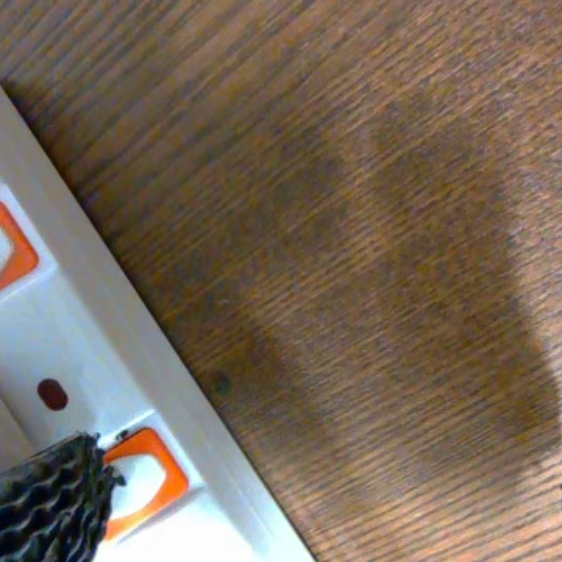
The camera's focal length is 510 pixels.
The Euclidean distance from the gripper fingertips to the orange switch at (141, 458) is 42 mm.
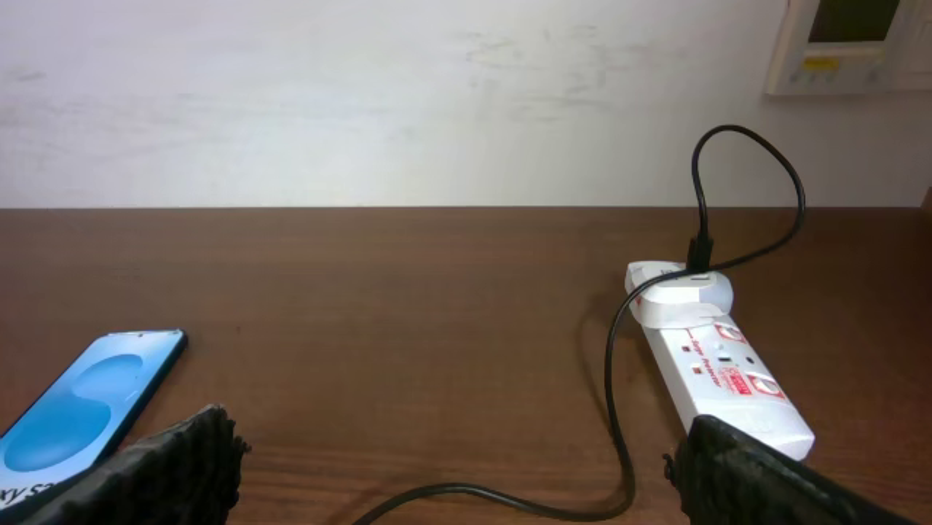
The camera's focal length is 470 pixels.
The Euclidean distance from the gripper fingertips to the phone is 334 mm.
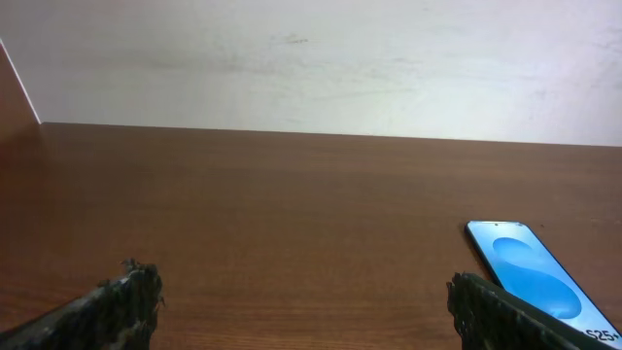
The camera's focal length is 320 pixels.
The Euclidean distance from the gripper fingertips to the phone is 321 mm.
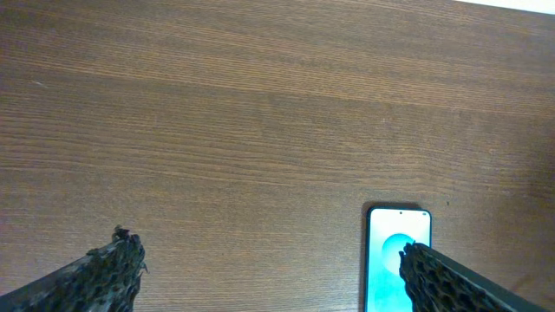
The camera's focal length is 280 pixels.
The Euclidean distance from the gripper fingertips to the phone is 271 mm.
